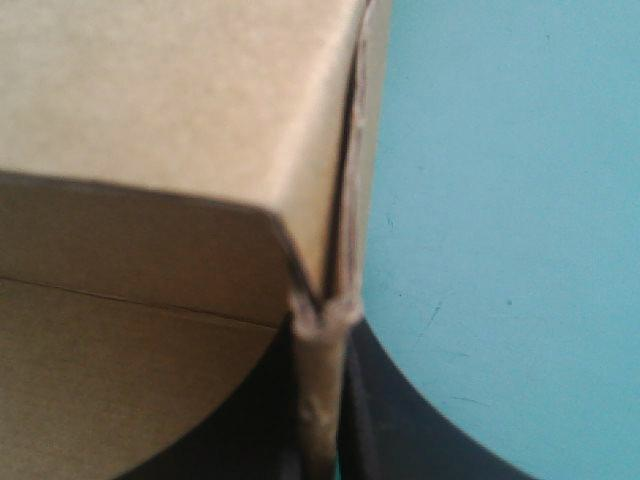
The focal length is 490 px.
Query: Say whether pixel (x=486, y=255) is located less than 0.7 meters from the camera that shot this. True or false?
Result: true
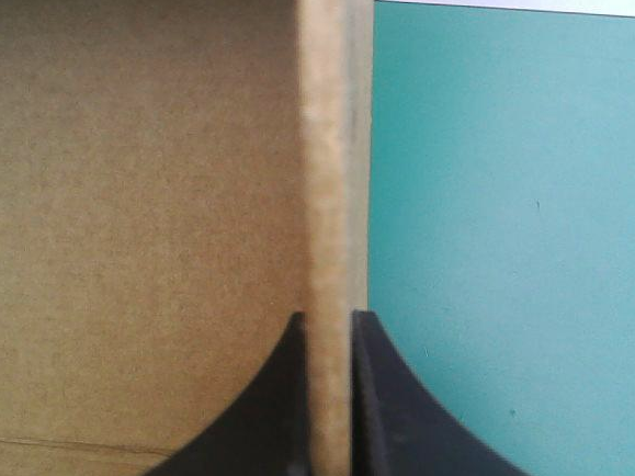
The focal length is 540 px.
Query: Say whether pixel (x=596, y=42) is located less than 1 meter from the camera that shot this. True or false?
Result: true
